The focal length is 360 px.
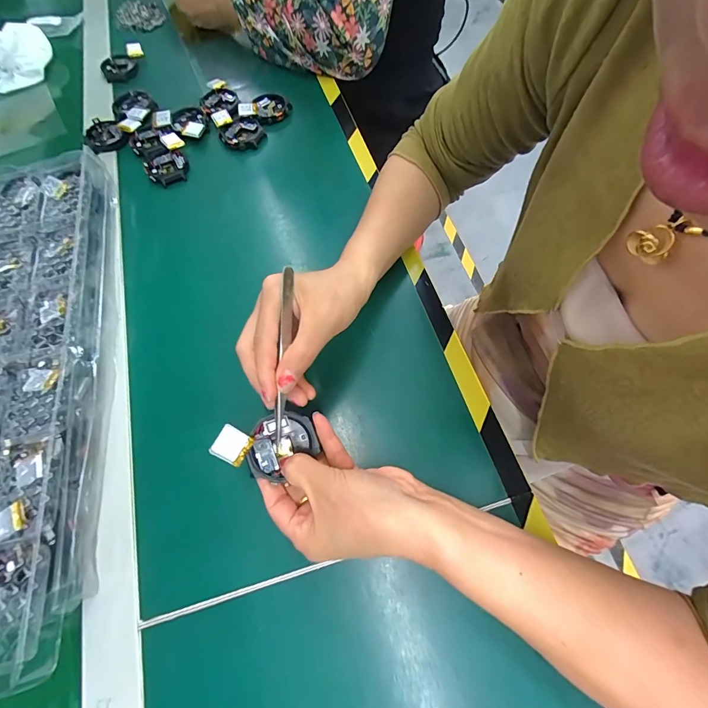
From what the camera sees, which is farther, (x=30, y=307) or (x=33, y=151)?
(x=33, y=151)

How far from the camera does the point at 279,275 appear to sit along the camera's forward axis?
9.94 inches

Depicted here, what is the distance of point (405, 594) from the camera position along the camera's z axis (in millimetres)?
257

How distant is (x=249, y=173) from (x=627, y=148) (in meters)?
0.382

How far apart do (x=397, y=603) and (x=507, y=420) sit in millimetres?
233

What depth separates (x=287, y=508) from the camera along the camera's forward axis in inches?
9.78

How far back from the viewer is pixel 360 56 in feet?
1.553

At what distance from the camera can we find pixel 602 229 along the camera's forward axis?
0.692 feet

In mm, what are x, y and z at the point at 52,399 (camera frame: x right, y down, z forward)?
(-240, 36, 287)

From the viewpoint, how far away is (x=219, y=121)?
45.9 cm

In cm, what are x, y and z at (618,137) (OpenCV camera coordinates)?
(14.0, -11.4, 19.2)

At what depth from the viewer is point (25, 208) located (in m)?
0.369

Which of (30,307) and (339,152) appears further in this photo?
(339,152)

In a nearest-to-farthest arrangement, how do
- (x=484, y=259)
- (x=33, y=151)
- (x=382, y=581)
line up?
1. (x=382, y=581)
2. (x=33, y=151)
3. (x=484, y=259)

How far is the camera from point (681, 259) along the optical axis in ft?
0.580

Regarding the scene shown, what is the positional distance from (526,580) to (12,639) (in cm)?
31.3

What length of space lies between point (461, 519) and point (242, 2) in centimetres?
65.0

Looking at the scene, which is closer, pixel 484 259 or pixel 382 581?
pixel 382 581

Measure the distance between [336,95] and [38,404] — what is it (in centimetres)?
49.1

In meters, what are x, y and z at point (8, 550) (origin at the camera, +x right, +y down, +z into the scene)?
(-0.237, 0.135, 0.248)

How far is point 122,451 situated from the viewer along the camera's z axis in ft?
1.031

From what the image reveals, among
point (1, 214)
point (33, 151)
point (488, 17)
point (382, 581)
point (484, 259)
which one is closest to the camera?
point (382, 581)

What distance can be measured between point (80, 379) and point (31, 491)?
0.091m
